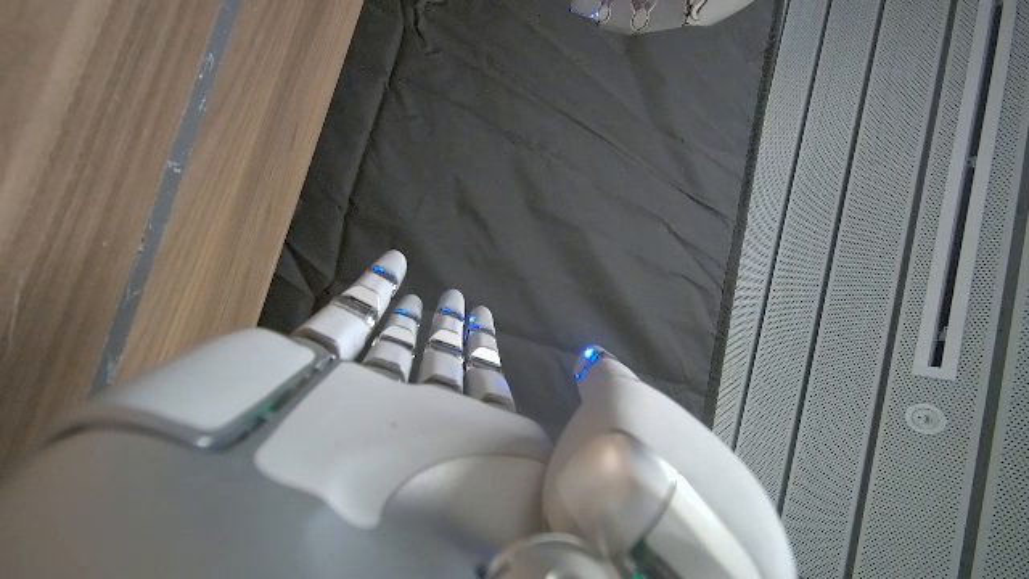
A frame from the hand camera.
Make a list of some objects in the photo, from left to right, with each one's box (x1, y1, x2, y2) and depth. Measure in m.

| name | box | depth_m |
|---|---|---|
| brown wooden panel | [117, 0, 362, 383] | 0.304 |
| black fabric sheet | [260, 0, 773, 434] | 0.634 |
| perforated metal panel | [714, 0, 828, 446] | 1.387 |
| perforated metal panel | [736, 2, 881, 502] | 1.268 |
| perforated metal panel | [783, 0, 950, 577] | 1.110 |

